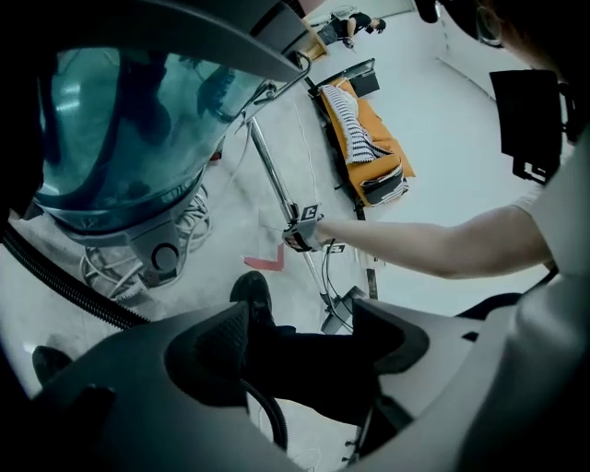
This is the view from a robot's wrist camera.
Depth estimate for the spot at (202, 262), please.
27.8 centimeters.
Work out how far the spot at (351, 114) is from the camera's viewpoint.
105.2 centimeters.
is the spot at (385, 199) nearer to camera compared to the spot at (351, 124)
True or false?
False.
Work out how far the spot at (409, 287) is from the camera's viewpoint.
114.6 centimeters.
How far off is the spot at (223, 192) from whoever took this picture?
35.3 centimeters.
Range to the spot at (392, 192)?
106.7 centimeters.
Between the spot at (392, 192) and the spot at (351, 124), how far is it?
70.7 centimeters.
